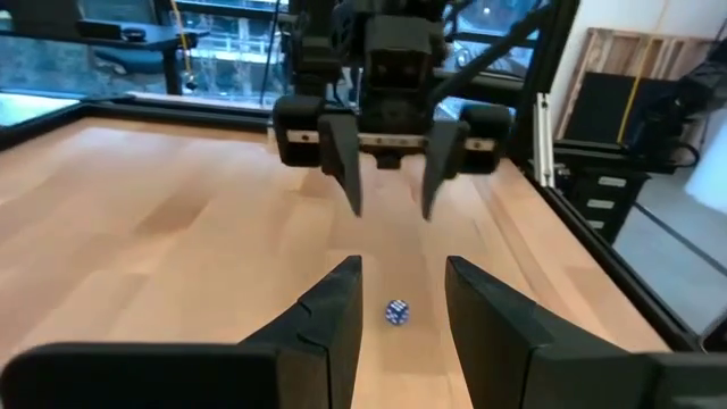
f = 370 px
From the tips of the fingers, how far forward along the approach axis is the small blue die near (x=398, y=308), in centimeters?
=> 15.8cm.
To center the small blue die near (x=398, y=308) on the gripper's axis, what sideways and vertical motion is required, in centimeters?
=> Right: 1.5cm, down: 12.4cm.
